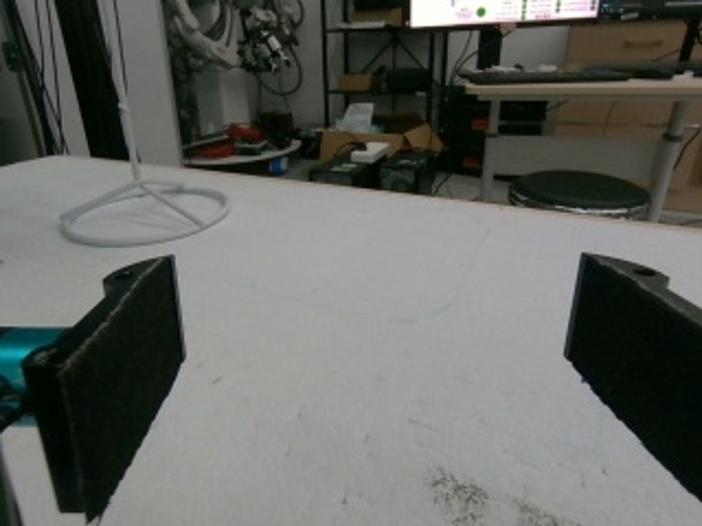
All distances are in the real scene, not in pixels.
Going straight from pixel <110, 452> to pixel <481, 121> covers 2.932 m.
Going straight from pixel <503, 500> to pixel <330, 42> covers 3.359 m.
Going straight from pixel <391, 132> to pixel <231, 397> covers 2.689 m.
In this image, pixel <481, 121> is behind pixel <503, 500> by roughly 2.619 m.
